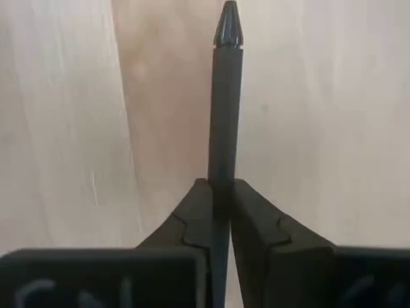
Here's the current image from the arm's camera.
[request] what is distance of the black pen @ (x=225, y=103) to the camera
(A) 8.9 centimetres
(B) 6.1 centimetres
[reply] (A)
[request] The surface at (x=22, y=216) is how far from the camera?
(A) 26.6 centimetres
(B) 18.2 centimetres
(C) 12.5 centimetres
[reply] (C)
[request] I'd like the distance from the camera to the surface at (x=94, y=194).
(A) 12.6 centimetres
(B) 7.9 centimetres
[reply] (A)
[request] Estimate the distance between the camera and the surface at (x=178, y=111).
(A) 6.9 centimetres
(B) 12.3 centimetres
[reply] (B)
[request] How far away does the surface at (x=172, y=157) sit from the point where this was shot?
(A) 2.0 centimetres
(B) 12.6 centimetres
(C) 3.7 centimetres
(D) 6.9 centimetres
[reply] (B)
[request] Find the depth of the surface at (x=320, y=149).
(A) 7.9 centimetres
(B) 13.2 centimetres
[reply] (B)
